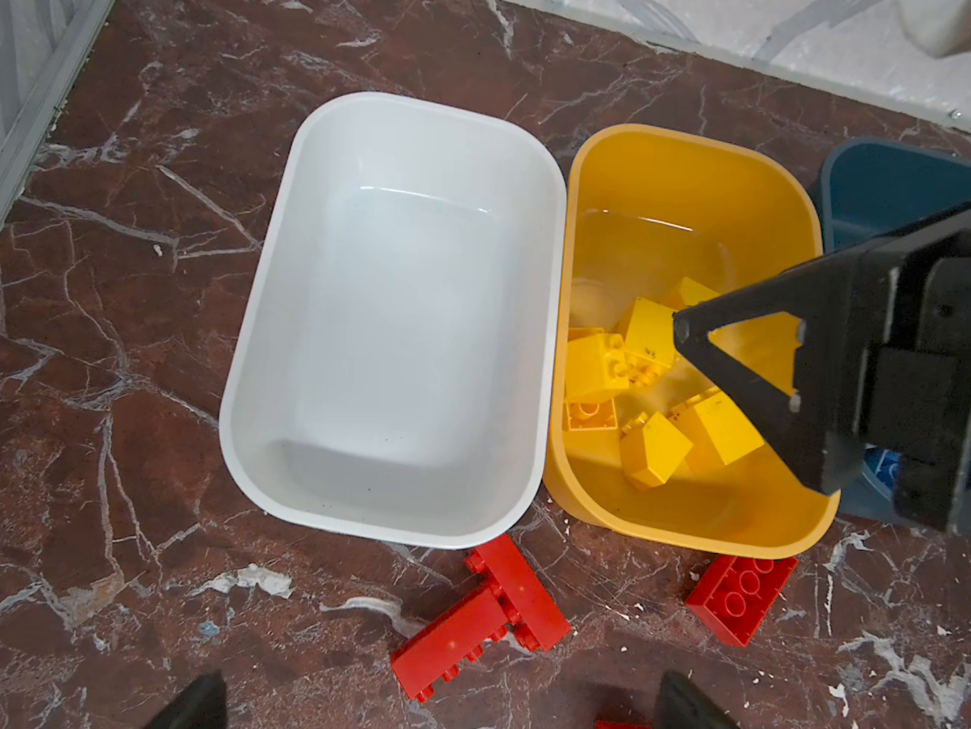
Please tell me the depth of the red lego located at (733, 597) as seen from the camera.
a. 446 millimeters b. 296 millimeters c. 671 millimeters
b.
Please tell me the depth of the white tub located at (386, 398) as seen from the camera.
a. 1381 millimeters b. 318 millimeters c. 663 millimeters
b.
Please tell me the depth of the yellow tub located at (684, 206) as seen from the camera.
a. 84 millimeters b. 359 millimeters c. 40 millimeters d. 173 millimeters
b.
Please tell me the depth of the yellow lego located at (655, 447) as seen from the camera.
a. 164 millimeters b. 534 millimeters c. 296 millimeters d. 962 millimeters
c.
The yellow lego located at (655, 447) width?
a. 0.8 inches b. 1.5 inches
b.
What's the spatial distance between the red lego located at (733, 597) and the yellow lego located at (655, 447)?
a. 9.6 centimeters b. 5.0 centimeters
a.
